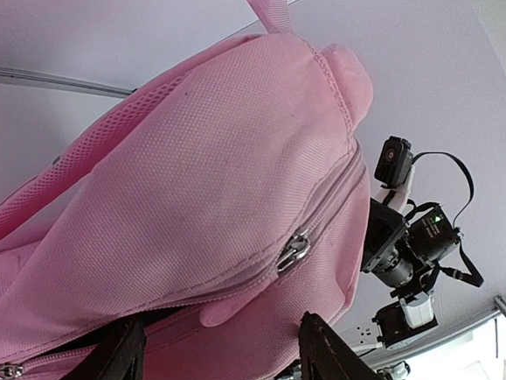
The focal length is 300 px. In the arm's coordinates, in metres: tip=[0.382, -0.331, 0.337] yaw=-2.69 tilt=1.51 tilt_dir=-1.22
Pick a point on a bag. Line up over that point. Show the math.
Bag: at (217, 211)
Going straight down, the gripper lands at: (210, 330)
Gap right in the image ≈ -0.037 m, after correcting for the viewing angle (in raw pixels, the point is right of the landing spot)
Gap up in the image ≈ 0.013 m
Image right, in the arm's axes = (cos(yaw), sin(yaw)) = (cos(-2.69), sin(-2.69)) = (-0.900, -0.436)
Image up, in the arm's axes = (-sin(yaw), cos(yaw)) = (0.436, -0.900)
Move = gap right × image right + gap up × image up = -0.037 × (-0.900, -0.436) + 0.013 × (0.436, -0.900) = (0.039, 0.004) m
Goal = tip + move = (0.382, -0.331) + (0.039, 0.004) = (0.421, -0.327) m
Distance to move = √(0.039² + 0.004²) = 0.039 m
Lined up to begin with (within 0.02 m)? 0.039 ≥ 0.02, so no
